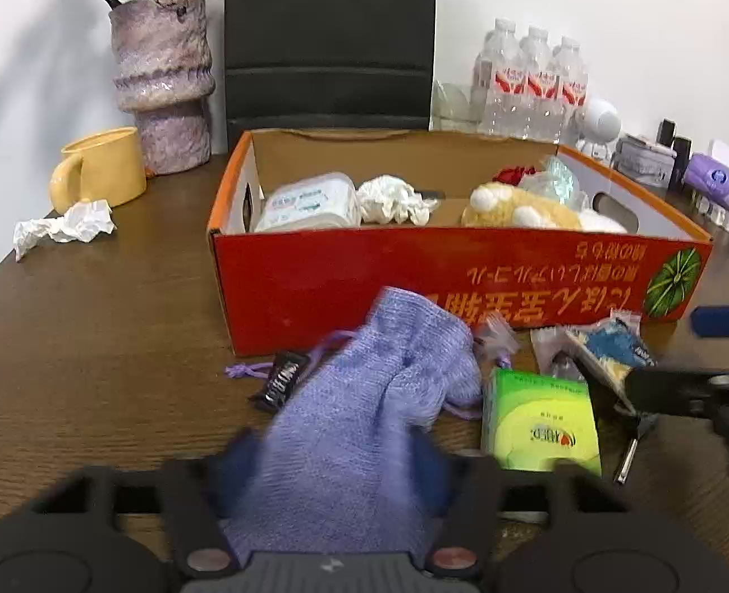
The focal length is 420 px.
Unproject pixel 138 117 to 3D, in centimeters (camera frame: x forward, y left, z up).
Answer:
(45.1, 28.5, 23.9)

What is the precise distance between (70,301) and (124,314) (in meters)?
0.060

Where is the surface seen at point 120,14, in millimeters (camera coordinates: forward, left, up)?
(355, 280, 349)

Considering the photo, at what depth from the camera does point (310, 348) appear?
212 mm

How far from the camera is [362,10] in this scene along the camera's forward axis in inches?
16.68

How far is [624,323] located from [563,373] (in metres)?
0.063

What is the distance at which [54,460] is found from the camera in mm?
145

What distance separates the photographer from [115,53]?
15.40 inches

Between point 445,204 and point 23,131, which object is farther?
point 23,131

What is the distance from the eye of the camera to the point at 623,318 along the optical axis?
230 millimetres

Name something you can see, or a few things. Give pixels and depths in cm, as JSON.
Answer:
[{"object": "pouch", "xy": [368, 407], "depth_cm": 16.0}, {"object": "table", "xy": [82, 351], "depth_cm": 20.9}]

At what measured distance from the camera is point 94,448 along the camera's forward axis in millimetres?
155

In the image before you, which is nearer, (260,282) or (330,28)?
(260,282)

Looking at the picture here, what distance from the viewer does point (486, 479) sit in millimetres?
85

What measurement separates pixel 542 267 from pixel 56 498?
0.222 meters

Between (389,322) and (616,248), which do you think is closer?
(389,322)

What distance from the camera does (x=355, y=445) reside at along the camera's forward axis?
148 mm
